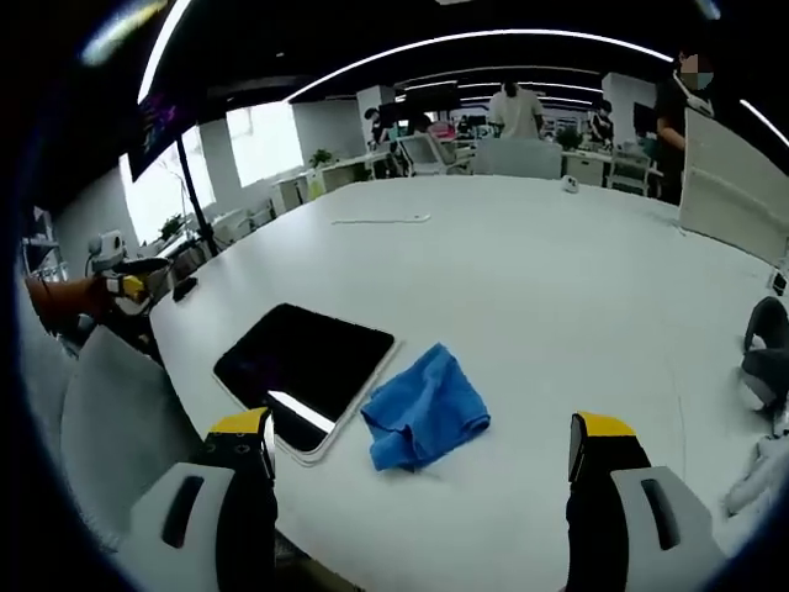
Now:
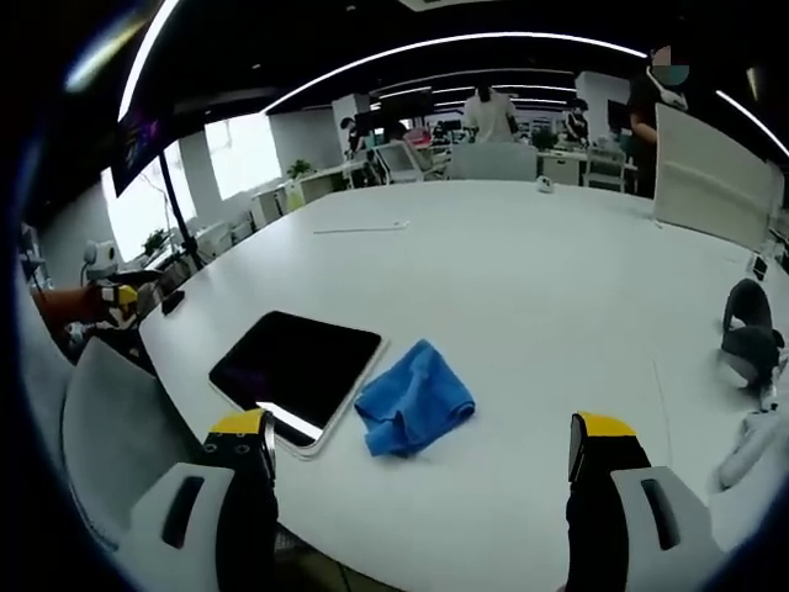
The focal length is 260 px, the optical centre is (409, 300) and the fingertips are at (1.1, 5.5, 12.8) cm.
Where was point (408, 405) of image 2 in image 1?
[418, 416]
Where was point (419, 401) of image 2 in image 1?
[430, 411]
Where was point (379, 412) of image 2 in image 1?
[387, 420]
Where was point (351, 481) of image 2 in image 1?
[354, 492]
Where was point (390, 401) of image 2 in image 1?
[400, 409]
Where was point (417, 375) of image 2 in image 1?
[430, 382]
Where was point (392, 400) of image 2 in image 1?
[403, 407]
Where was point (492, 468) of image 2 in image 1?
[502, 487]
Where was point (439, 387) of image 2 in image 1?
[453, 397]
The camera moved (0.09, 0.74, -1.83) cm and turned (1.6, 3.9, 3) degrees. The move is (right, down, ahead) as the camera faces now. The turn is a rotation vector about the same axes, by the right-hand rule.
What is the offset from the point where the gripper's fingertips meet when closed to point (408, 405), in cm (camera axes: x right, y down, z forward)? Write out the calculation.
In image 1: (418, 416)
Lens distortion: too large to triangulate
Depth by eye ≈ 18.6 cm
Right of the camera ≈ 0.0 cm
Down from the camera ≈ 7.9 cm
From the fingertips = (right, down, depth) − fingertips = (0.0, 7.9, 18.6) − (1.1, 5.5, 12.8) = (-1.1, 2.4, 5.8) cm
Is that point where the fingertips would close? no
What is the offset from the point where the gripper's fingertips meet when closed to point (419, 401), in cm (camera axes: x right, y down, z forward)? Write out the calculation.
In image 1: (430, 411)
Lens distortion: too large to triangulate
Depth by eye ≈ 19.5 cm
Right of the camera ≈ 0.8 cm
Down from the camera ≈ 7.9 cm
From the fingertips = (right, down, depth) − fingertips = (0.8, 7.9, 19.5) − (1.1, 5.5, 12.8) = (-0.3, 2.4, 6.7) cm
Is that point where the fingertips would close? no
